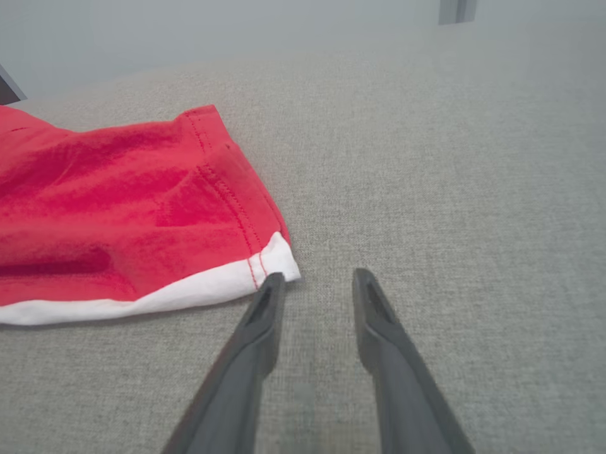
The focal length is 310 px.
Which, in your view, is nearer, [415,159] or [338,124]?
[415,159]

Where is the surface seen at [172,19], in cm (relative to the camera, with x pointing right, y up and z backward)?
(-25.5, 40.7, -64.1)

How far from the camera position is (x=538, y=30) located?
0.887 ft

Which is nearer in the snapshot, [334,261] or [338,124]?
[334,261]

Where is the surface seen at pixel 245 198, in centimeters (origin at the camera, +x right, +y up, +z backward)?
(-2.7, 1.3, -15.2)

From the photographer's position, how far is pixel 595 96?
0.186 m

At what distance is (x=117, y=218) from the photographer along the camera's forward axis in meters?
0.168

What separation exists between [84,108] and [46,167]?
0.160 metres

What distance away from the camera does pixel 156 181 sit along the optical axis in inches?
6.88

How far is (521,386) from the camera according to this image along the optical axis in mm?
94

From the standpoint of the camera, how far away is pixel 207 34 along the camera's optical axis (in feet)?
2.150

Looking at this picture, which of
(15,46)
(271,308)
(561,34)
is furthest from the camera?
(15,46)

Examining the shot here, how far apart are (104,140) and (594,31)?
390 mm

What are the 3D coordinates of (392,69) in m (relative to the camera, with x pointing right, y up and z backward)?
(0.069, 0.122, -0.247)

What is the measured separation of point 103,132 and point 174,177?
54mm

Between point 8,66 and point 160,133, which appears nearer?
point 160,133

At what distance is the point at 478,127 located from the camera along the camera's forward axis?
0.178 meters

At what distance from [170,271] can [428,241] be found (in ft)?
0.362

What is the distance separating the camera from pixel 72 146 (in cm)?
18.2

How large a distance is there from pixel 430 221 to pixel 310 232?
5.4 cm

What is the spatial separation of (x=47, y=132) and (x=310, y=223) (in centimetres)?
17.2

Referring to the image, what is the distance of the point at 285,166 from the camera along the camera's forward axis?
17.9 centimetres

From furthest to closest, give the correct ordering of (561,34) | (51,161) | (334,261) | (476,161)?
1. (561,34)
2. (51,161)
3. (476,161)
4. (334,261)
